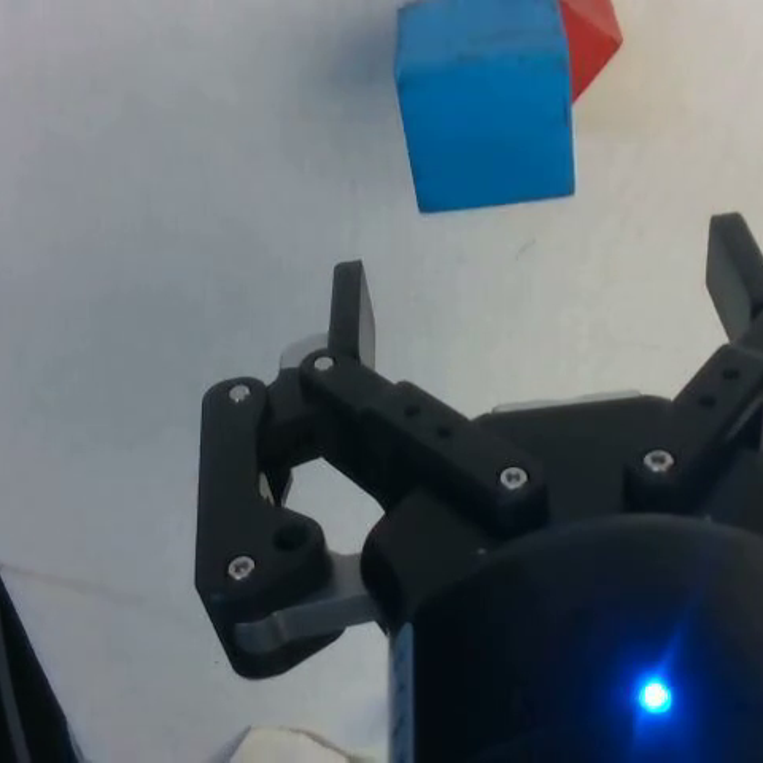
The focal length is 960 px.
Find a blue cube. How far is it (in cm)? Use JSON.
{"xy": [482, 64], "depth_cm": 27.2}
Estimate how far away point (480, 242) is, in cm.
43.1
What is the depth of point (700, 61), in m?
0.374
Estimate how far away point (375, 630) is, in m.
0.639
